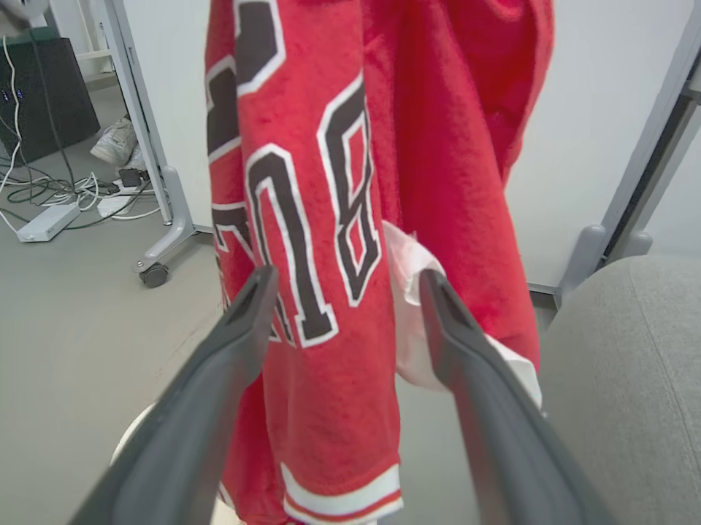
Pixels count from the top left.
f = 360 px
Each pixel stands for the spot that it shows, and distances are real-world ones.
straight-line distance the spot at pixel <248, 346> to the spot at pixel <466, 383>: 49 mm.
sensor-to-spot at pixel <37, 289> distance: 870 mm.
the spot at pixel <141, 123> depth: 815 mm.
